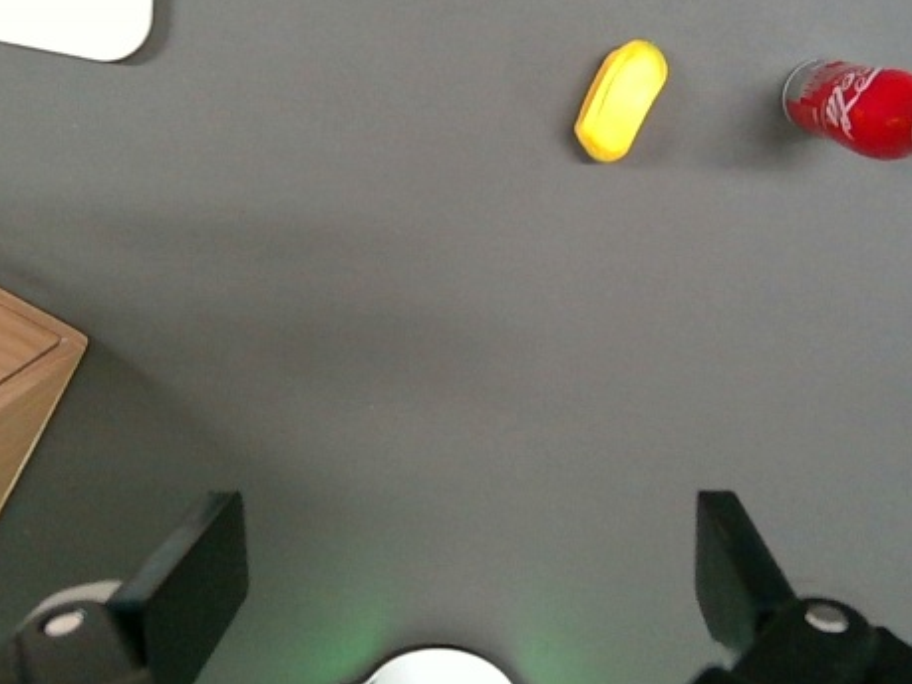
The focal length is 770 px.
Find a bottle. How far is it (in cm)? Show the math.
Location: (879, 112)
Opposite edges: (879, 159), (892, 70)
Apparent size = sqrt((892 - 879)**2 + (159 - 70)**2) = 90 px
Actual size ~ 4.9 cm
Distance = focal length * actual size / apparent size = 770 * 4.9 / 90 = 41.9 cm
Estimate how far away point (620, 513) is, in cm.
62.8
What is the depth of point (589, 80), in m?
0.530
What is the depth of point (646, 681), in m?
0.677
